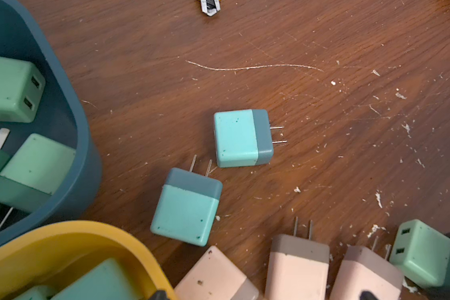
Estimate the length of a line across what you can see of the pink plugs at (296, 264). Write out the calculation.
True span ≈ 4.3 cm
Endpoints: (269, 261), (328, 268)
Span in the image = √((328 − 269)² + (268 − 261)²) = 59 px
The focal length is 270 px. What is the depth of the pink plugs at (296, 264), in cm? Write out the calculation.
Distance = focal length × true span / span in the image = 270 × 4.3 / 59 = 19.7 cm
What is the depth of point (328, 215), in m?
0.237
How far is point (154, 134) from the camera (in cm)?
22.9
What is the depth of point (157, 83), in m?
0.246
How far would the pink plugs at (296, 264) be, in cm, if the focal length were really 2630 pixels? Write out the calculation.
Distance = focal length × true span / span in the image = 2630 × 4.3 / 59 = 191.7 cm
